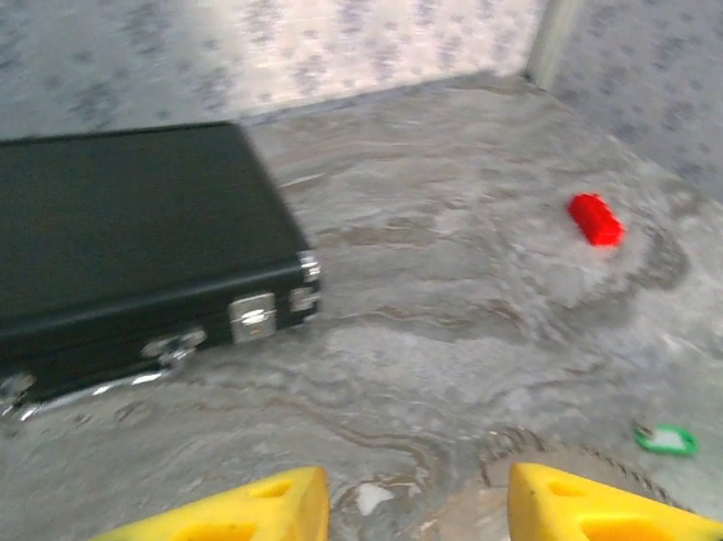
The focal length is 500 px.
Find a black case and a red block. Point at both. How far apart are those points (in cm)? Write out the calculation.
Black case: at (153, 247), depth ≈ 31.8 cm
Red block: at (604, 231), depth ≈ 50.7 cm
Offset in the image plane ≈ 36.5 cm
Depth offset = 50.7 - 31.8 = 18.9 cm
Distance = √(offset in the image plane² + depth offset²) = √(36.5² + 18.9²) = 41.1 cm
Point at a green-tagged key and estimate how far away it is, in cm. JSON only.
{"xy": [663, 438], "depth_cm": 36.7}
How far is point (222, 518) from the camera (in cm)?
7.2
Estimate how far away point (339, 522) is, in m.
0.291
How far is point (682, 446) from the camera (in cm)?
36.5
